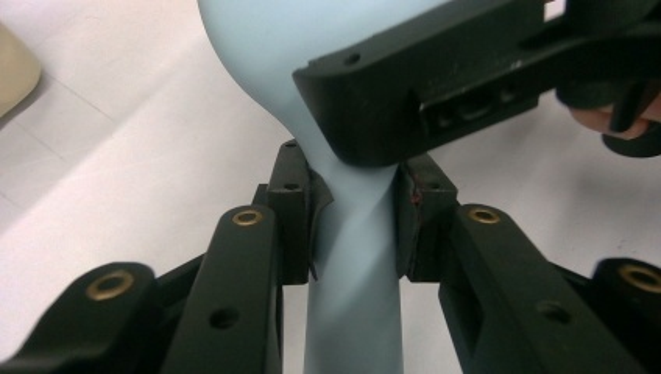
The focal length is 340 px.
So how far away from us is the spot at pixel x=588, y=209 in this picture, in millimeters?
172 millimeters
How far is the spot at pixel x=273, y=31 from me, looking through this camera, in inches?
2.6 inches
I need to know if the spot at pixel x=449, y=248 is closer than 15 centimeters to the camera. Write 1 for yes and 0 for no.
1
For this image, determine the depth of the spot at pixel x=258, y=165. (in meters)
0.176 meters
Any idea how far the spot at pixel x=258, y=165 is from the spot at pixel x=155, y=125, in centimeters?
6.2 centimeters
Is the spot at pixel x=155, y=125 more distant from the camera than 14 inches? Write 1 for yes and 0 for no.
0
